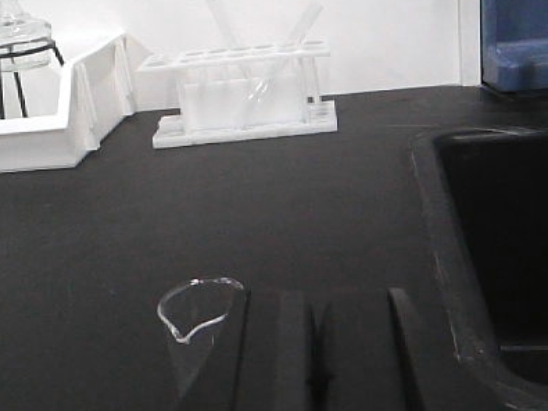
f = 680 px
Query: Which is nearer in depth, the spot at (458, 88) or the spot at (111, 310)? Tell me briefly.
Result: The closer one is the spot at (111, 310).
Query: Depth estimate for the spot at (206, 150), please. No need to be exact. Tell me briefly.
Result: Maybe 75 cm.
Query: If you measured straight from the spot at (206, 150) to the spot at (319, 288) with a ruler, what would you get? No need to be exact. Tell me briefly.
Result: It comes to 33 cm.
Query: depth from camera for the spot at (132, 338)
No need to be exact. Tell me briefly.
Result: Estimated at 44 cm.
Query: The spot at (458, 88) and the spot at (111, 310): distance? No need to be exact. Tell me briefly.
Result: I get 54 cm.
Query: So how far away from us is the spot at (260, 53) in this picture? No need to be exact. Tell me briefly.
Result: About 75 cm.
